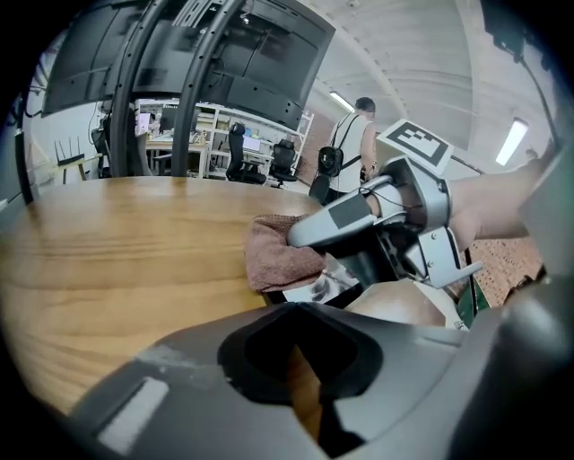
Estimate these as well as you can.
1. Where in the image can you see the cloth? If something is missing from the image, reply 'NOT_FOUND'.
273,252
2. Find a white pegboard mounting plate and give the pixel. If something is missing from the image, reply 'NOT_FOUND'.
NOT_FOUND
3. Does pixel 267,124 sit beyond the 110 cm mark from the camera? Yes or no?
Yes.
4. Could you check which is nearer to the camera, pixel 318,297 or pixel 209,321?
pixel 209,321
